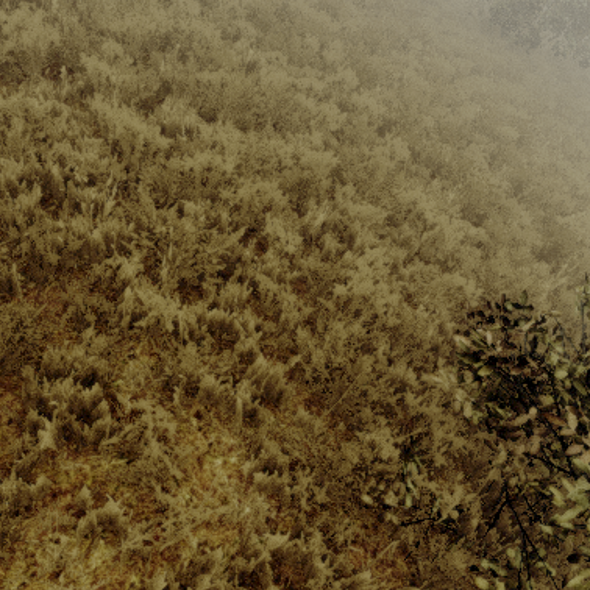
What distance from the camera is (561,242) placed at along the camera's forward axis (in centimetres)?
743

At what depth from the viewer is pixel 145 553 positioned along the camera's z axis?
3.13 meters

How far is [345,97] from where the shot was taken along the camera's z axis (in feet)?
29.2

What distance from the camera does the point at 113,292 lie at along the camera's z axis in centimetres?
460

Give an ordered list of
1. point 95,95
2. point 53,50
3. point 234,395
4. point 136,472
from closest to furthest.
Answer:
1. point 136,472
2. point 234,395
3. point 95,95
4. point 53,50

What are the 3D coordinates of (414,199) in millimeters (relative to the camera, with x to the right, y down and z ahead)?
(1625, -1280, 6560)

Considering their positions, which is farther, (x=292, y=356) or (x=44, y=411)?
(x=292, y=356)

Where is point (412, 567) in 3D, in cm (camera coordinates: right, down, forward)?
(84, 194, 339)

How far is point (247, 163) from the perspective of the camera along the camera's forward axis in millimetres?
6185

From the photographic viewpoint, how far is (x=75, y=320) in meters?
4.04

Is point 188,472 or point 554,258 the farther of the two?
point 554,258

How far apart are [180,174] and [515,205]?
535 cm

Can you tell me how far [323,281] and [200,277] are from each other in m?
1.19

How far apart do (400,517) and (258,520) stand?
1055 mm

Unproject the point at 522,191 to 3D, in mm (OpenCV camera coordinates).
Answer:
(4531, -2065, 9408)

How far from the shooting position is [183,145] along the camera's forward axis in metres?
5.88

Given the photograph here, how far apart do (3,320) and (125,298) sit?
0.88m

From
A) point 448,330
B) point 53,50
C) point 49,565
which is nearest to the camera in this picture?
point 49,565

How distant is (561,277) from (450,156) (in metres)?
2.77

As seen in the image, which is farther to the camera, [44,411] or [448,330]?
[448,330]

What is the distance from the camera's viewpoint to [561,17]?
19003mm

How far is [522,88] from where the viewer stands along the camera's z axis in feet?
48.3

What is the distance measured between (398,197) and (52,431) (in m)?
4.53
